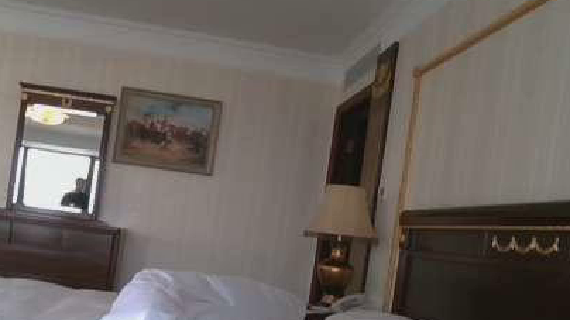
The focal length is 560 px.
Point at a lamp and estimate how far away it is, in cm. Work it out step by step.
Location: (342, 216)
Opposite edges: (331, 184), (351, 281)
Span in the image = √((351 − 331)² + (281 − 184)²) = 99 px
Physical span ≈ 56.8 cm
Distance = focal length × physical span ÷ span in the image = 560 × 56.8 ÷ 99 = 321.3 cm
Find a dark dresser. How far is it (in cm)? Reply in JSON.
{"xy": [64, 251], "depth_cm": 386.5}
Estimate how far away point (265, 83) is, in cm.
444.5
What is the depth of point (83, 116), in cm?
427.4
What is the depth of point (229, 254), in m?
4.43
